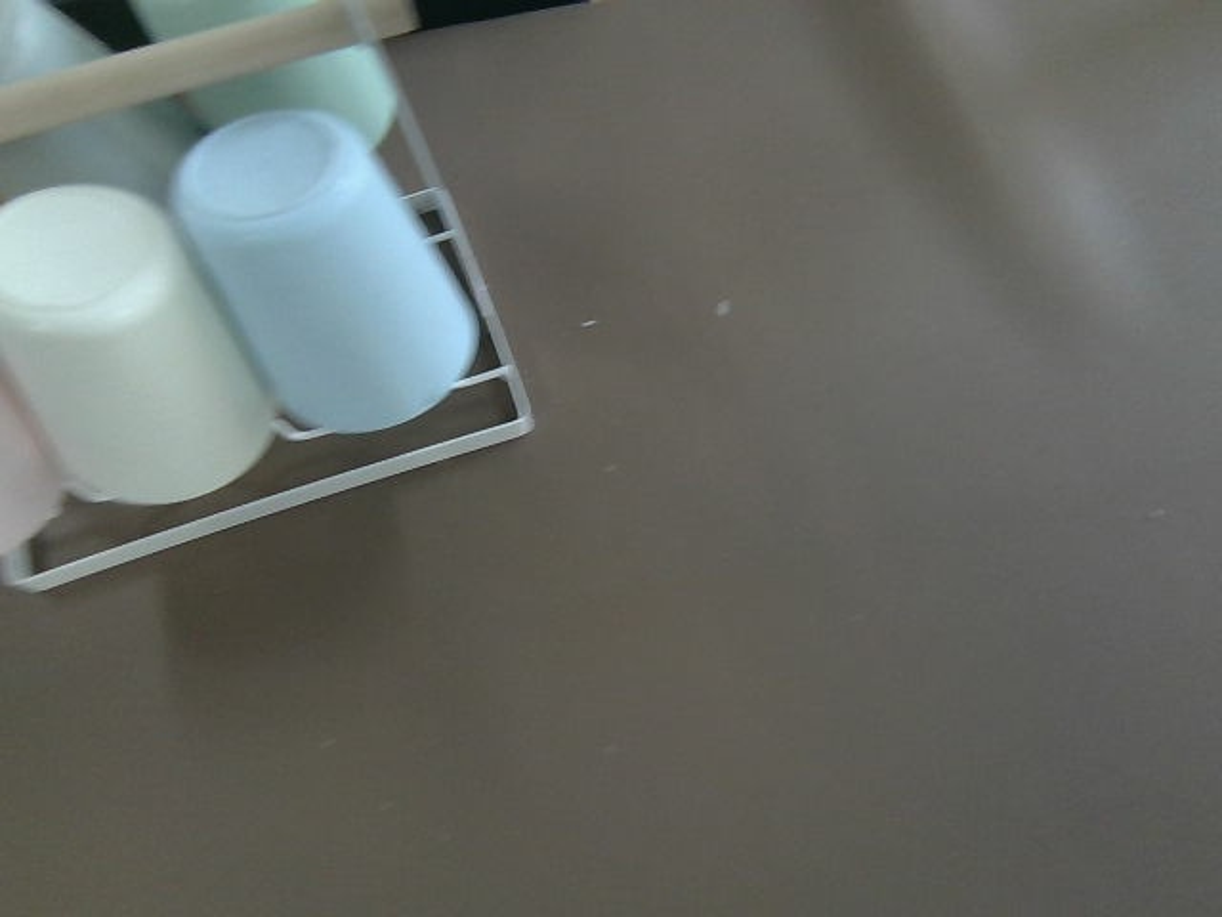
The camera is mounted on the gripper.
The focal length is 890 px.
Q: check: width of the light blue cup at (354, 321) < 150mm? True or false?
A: True.
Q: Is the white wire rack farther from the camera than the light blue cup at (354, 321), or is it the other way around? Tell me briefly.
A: The white wire rack, by depth.
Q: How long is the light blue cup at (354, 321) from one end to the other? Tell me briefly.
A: 103mm.
